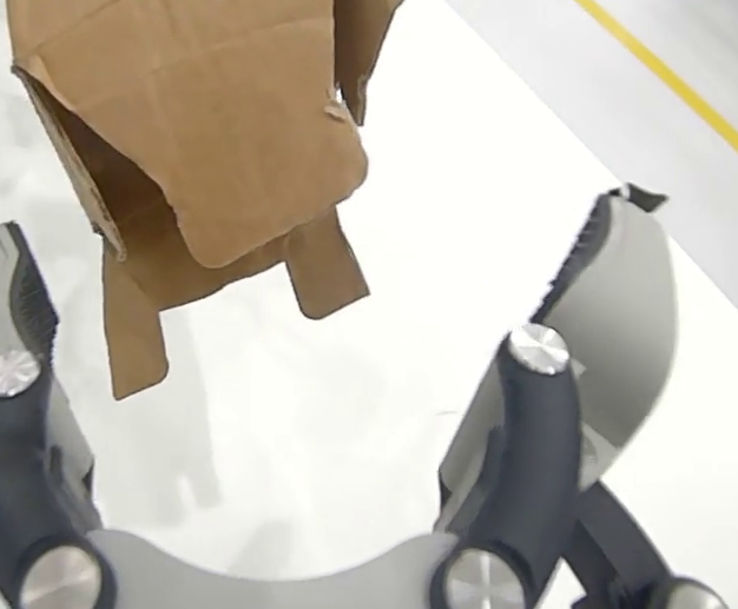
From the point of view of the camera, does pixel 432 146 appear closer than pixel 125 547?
No

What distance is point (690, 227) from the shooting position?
162.9cm

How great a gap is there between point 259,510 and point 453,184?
0.297m

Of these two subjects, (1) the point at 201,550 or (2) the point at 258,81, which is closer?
(2) the point at 258,81

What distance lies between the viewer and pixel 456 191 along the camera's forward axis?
1.605 ft

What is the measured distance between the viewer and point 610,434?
8.7 centimetres

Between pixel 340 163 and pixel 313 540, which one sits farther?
pixel 313 540

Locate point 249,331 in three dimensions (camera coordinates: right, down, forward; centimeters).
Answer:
(-8.3, 1.9, 38.3)

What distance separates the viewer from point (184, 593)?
64 millimetres

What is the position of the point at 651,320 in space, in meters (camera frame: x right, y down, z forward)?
(0.041, 0.002, 0.089)

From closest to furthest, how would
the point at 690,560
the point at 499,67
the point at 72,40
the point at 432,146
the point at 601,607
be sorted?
the point at 601,607 → the point at 72,40 → the point at 690,560 → the point at 432,146 → the point at 499,67

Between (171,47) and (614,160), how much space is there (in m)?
1.743

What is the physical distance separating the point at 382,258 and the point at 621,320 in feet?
1.160

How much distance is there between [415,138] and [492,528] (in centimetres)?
45.9

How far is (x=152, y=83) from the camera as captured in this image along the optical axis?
11.6 centimetres

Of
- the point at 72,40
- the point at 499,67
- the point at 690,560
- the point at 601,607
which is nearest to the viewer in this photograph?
the point at 601,607

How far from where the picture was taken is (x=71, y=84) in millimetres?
117

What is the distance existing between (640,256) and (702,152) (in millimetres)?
2042

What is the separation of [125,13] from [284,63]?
3.9 cm

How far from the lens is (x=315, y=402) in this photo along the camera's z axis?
0.381m

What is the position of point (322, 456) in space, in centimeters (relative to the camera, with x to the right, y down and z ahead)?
(-3.2, 9.3, 37.0)

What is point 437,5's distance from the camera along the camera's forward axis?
584mm

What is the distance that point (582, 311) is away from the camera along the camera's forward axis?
0.294 feet
